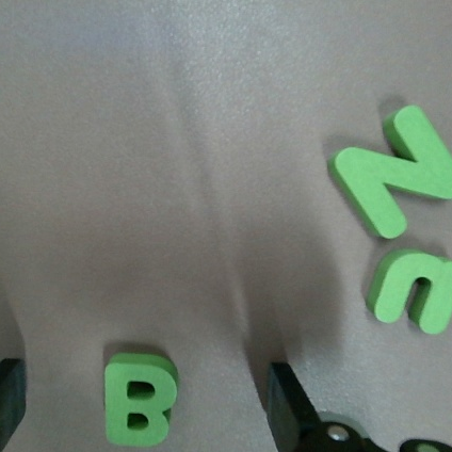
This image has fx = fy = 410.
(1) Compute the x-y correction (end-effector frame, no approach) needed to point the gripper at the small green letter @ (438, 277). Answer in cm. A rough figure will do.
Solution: 9 centimeters to the right and 5 centimeters up should do it.
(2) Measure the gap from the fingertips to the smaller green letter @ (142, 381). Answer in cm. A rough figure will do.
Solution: My estimate: 2 centimeters.
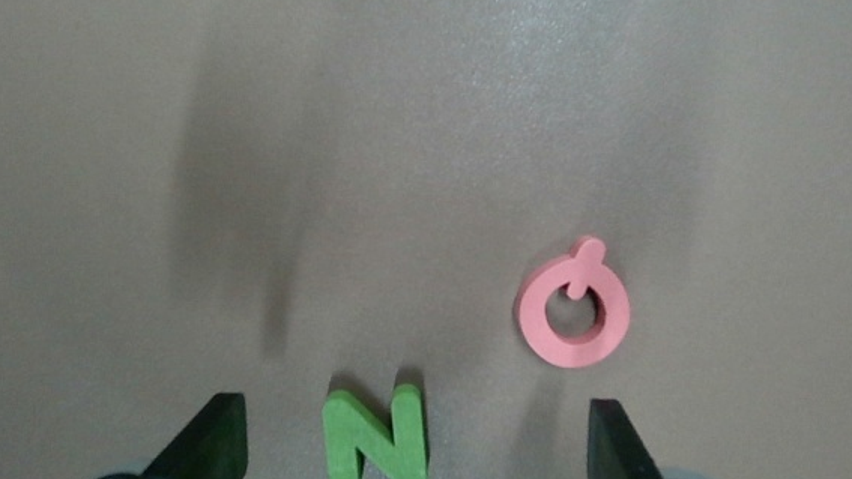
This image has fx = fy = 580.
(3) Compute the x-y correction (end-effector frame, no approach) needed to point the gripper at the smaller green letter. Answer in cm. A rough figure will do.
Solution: 2 centimeters to the left and 1 centimeter down should do it.
